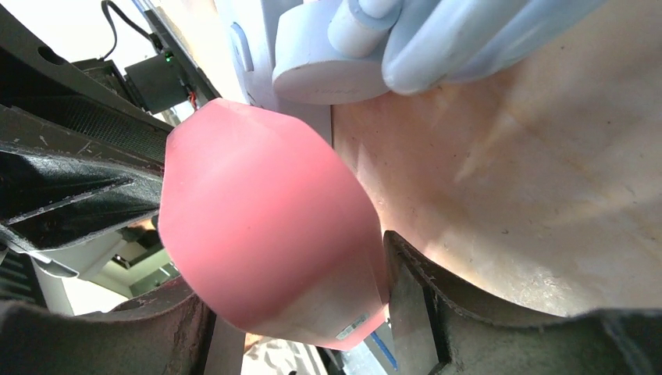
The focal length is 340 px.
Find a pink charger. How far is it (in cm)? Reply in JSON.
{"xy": [269, 230], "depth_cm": 7.5}
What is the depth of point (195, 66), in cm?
39.1
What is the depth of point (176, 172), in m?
0.09
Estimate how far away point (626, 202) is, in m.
0.07
